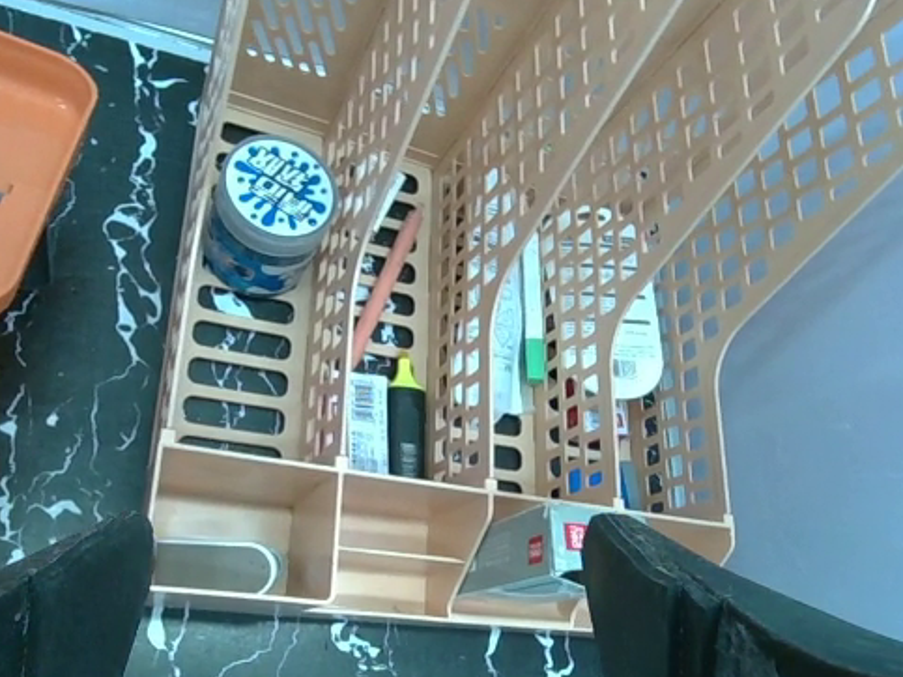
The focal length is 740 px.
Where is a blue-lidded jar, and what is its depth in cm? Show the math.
Location: (270, 212)
Edges: (235, 288), (298, 144)
Size in pixels = sqrt((298 - 235)^2 + (288 - 144)^2) = 157 px
Actual size: about 8.9 cm
Distance = focal length * actual size / size in pixels = 740 * 8.9 / 157 = 41.9 cm
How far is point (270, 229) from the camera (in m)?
0.383
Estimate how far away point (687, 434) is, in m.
0.476
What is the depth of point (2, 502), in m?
0.368
